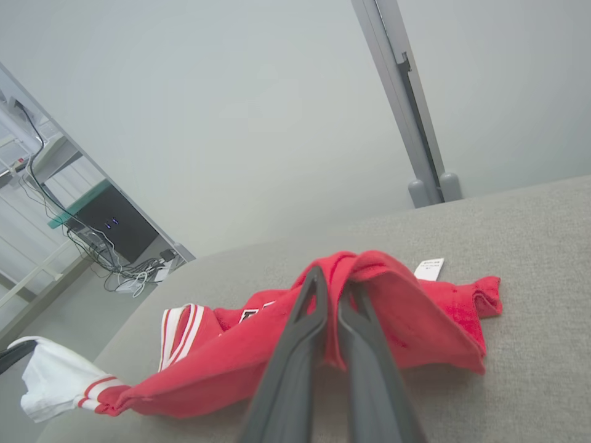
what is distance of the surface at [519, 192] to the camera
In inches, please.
about 13.9 inches
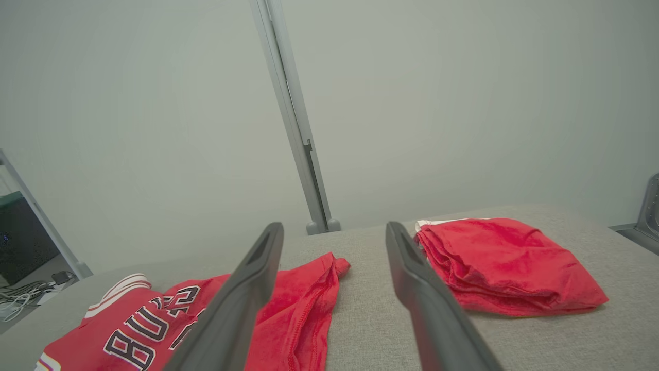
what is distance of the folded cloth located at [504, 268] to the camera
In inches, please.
about 10.5 inches
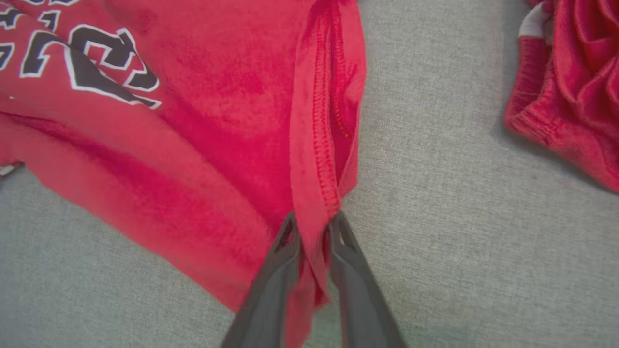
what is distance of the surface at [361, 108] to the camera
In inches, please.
about 5.6 inches
